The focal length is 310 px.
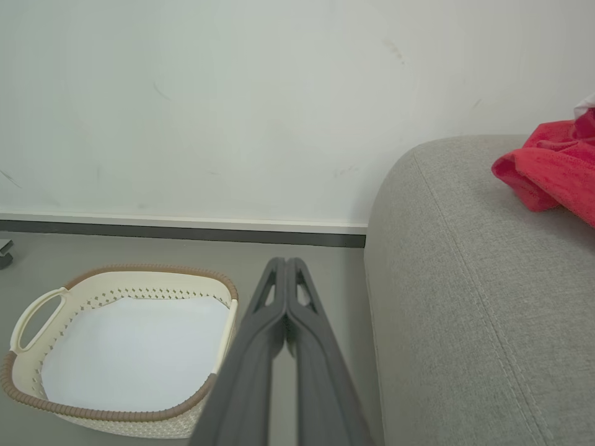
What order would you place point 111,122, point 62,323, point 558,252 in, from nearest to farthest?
1. point 558,252
2. point 62,323
3. point 111,122

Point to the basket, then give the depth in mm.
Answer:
[30, 313], 408 mm

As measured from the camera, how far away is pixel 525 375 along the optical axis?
17.8 centimetres

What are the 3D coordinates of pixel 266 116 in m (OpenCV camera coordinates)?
(-0.062, -0.205, 0.595)

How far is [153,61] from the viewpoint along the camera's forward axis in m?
0.556

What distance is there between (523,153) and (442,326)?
0.161 metres

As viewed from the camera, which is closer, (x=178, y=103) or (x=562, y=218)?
(x=562, y=218)

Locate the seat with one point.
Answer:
(482, 297)

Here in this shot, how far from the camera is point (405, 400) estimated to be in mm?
260

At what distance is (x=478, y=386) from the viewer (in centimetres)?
19.2

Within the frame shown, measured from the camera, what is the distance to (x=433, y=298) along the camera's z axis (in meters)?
0.264

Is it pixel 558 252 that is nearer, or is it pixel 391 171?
pixel 558 252

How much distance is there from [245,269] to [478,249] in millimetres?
535

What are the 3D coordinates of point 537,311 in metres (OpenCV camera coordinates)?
(0.164, 0.060, 0.201)

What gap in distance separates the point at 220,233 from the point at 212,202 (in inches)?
3.49

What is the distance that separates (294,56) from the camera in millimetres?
533

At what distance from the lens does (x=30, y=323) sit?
22.40 inches

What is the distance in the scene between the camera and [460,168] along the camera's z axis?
361mm

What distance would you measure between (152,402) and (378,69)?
0.637 meters
